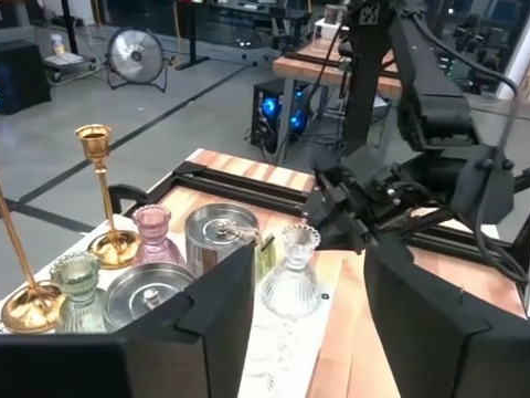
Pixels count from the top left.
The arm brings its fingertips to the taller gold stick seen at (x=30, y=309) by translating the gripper 25.8 cm to the left, 16.4 cm down and 19.6 cm forward.
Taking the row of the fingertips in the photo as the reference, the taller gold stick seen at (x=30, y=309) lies below it.
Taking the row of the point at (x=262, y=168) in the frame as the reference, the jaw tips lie below it.
